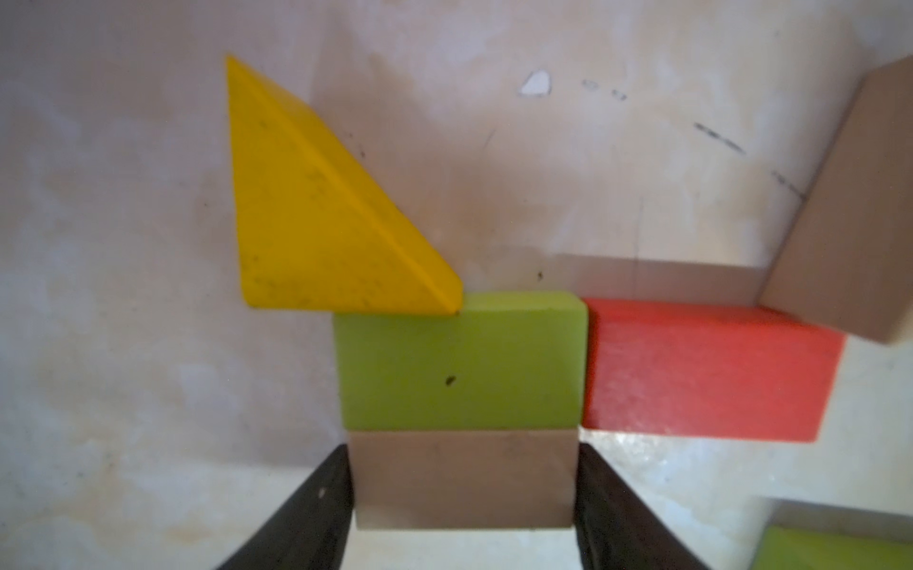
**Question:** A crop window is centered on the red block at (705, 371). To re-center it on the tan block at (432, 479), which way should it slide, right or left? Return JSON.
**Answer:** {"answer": "left"}

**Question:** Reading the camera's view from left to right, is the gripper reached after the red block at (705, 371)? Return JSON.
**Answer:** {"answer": "no"}

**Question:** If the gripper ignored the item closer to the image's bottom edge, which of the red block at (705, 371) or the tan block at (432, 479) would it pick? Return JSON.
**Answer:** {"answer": "the red block"}

